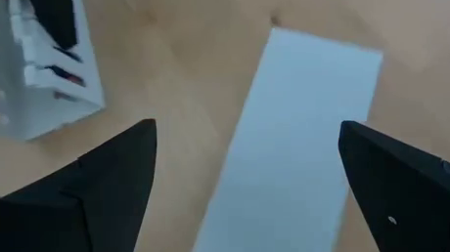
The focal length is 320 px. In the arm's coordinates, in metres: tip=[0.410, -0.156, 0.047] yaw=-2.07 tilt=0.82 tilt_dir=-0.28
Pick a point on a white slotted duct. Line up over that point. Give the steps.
White slotted duct: pixel (30, 102)
Spot straight below the gripper: (259, 158)
Gap right in the image ≈ -0.128 m
Gap up in the image ≈ 0.035 m
Image right, in the arm's axes = (cos(yaw), sin(yaw)) = (cos(-2.07), sin(-2.07)) = (-0.479, -0.878)
Image up, in the arm's axes = (-sin(yaw), cos(yaw)) = (0.878, -0.479)
Move = gap right · image right + gap up · image up = -0.128 · (-0.479, -0.878) + 0.035 · (0.878, -0.479) = (0.092, 0.096) m
Target = tip + move = (0.410, -0.156) + (0.092, 0.096) = (0.502, -0.060) m
Distance to move = √(0.092² + 0.096²) = 0.133 m
Lined up before the move (within 0.02 m)? 0.133 ≥ 0.02, so no
